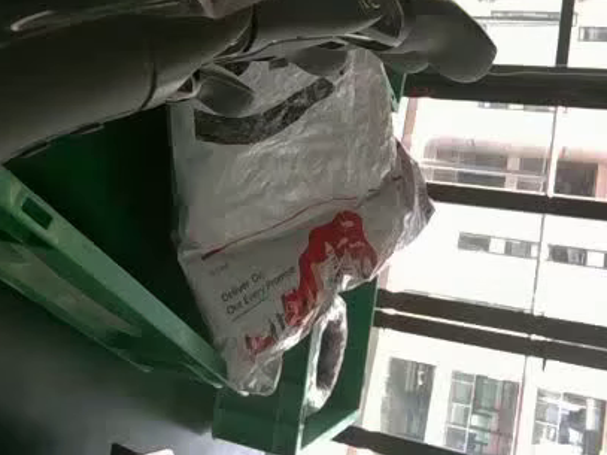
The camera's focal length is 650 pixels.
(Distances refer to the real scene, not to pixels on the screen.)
The distance separating the spot at pixel (197, 263) and the spot at pixel (276, 258) is roughly 6.5 centimeters.
Between the spot at pixel (276, 258) and the spot at pixel (252, 439), the nearer to the camera turns out to be the spot at pixel (276, 258).
The range from the camera to the spot at pixel (221, 306) is 49.9 centimeters.
The estimated depth of the spot at pixel (197, 263) from the camera is 49.1 centimeters.
